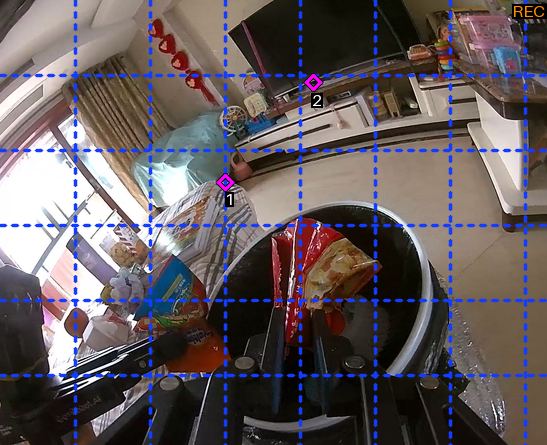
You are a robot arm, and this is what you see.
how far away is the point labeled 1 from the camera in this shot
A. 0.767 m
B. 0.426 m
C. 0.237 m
A
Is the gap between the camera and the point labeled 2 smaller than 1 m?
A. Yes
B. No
B
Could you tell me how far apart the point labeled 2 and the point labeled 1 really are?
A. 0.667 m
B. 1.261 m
B
